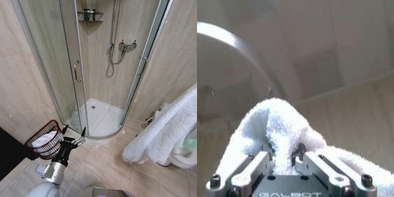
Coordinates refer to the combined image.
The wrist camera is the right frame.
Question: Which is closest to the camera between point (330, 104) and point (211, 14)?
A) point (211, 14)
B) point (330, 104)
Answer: A) point (211, 14)

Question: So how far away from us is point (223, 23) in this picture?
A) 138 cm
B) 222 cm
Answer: A) 138 cm

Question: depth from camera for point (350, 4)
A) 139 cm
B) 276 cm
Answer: A) 139 cm

